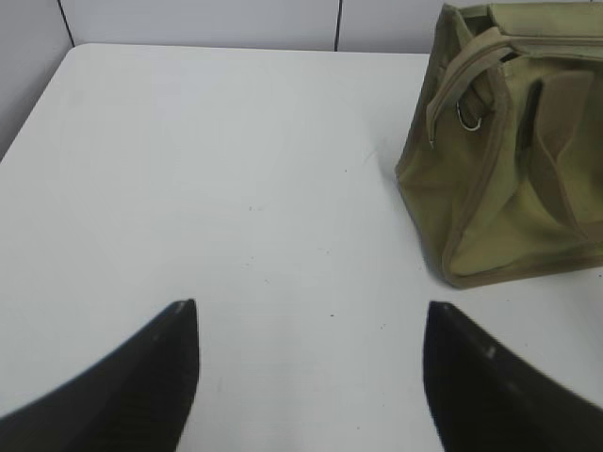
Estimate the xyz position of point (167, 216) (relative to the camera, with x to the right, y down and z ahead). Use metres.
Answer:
(-0.131, 0.005, 0.454)

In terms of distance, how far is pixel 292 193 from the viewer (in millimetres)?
485

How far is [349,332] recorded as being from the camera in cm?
38.0

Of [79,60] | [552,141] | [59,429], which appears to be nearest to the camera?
[59,429]

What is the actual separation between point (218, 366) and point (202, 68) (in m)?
0.433

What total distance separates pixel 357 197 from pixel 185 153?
19.8cm

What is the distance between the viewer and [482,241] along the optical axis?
0.391m

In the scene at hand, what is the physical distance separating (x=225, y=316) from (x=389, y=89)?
1.302ft

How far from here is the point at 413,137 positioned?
0.446 metres

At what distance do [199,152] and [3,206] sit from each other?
19.6cm

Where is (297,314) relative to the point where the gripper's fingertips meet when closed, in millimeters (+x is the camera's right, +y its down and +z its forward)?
(-6, 55, 268)

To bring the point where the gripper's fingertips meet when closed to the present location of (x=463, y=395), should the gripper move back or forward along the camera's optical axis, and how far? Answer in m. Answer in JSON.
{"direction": "back", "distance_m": 0.027}

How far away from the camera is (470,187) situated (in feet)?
1.213

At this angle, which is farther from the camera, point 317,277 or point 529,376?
point 317,277

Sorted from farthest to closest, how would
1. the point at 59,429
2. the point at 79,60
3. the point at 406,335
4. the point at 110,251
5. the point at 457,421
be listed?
the point at 79,60, the point at 110,251, the point at 406,335, the point at 457,421, the point at 59,429

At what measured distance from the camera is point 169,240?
1.421ft

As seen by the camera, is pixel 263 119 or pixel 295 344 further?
pixel 263 119

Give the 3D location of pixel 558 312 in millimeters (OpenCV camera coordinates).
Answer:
(221, 88, 403)

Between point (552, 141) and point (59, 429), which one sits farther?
point (552, 141)

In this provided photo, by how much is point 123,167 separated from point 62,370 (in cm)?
22.4

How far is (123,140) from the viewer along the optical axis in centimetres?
52.8

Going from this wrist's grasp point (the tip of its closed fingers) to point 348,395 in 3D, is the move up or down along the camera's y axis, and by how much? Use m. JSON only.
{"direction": "down", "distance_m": 0.106}

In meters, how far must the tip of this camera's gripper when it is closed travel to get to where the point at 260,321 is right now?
0.270

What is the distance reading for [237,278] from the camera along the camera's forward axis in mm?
410

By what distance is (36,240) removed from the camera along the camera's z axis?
0.426 m

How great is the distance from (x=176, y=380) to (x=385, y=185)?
0.421m

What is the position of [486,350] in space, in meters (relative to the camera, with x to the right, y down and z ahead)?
(0.036, 0.027, 0.092)
